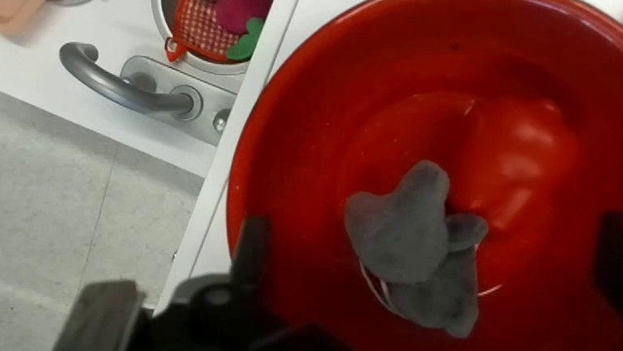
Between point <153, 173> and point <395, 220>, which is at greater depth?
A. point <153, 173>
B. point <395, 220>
A
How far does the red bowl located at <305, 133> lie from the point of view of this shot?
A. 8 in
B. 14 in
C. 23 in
A
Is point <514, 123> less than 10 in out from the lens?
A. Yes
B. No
A
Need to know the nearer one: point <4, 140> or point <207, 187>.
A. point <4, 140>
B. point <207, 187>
B
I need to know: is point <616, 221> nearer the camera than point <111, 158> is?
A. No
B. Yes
B
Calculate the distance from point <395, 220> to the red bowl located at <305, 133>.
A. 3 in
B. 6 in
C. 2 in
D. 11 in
C
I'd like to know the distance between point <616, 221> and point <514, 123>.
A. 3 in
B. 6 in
A
